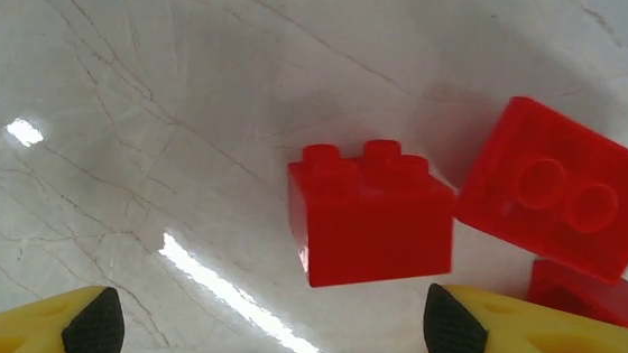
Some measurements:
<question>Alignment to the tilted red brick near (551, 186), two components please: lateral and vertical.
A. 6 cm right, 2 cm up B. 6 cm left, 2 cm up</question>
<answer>A</answer>
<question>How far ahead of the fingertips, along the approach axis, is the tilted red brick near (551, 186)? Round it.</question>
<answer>2 cm.</answer>
